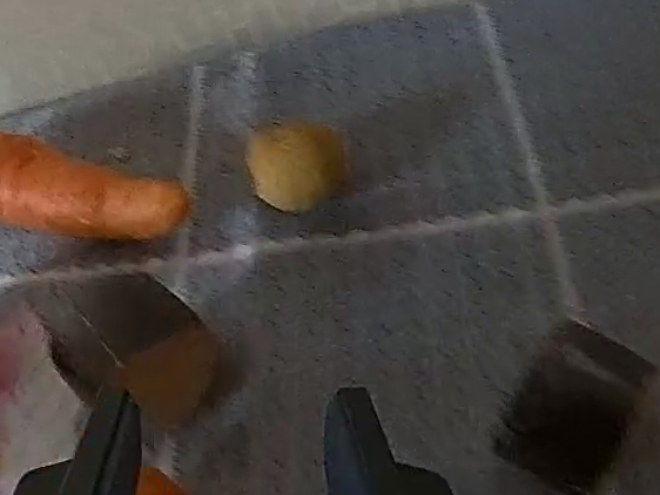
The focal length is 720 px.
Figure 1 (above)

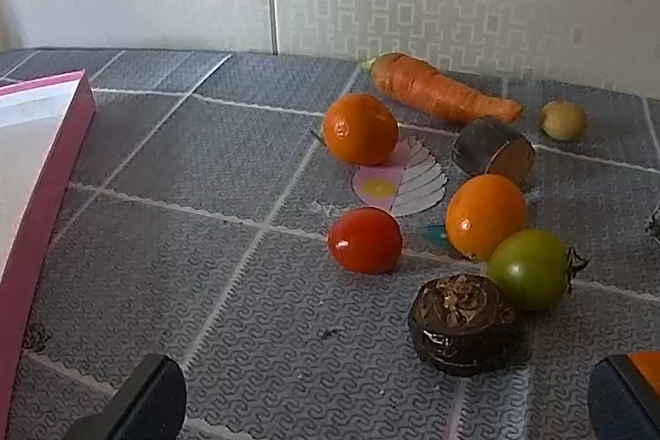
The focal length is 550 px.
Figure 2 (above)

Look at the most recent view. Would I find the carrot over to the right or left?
right
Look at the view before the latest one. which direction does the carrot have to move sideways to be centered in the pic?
right
